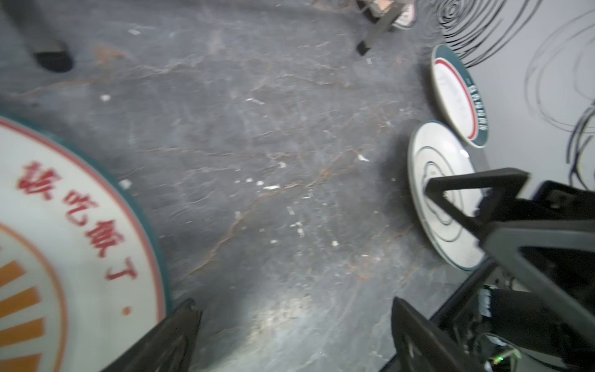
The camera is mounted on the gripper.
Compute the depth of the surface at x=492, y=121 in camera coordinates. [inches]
19.4 in
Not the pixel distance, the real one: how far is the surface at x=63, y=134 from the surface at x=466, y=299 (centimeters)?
41.5 cm
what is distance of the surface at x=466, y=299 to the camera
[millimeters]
270 mm
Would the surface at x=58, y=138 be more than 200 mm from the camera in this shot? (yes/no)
No
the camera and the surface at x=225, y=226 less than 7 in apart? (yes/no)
Yes
